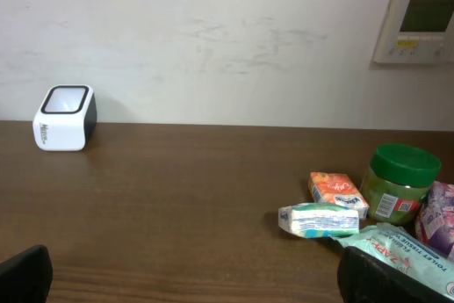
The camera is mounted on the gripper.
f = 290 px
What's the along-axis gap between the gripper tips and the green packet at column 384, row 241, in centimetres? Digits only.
15.3

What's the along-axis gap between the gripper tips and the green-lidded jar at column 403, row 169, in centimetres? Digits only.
21.1

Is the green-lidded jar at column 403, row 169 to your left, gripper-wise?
No.

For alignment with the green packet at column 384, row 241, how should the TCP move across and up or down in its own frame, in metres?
right 0.193 and down 0.123

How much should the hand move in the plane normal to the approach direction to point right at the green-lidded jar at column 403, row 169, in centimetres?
right 23.6 and down 7.3

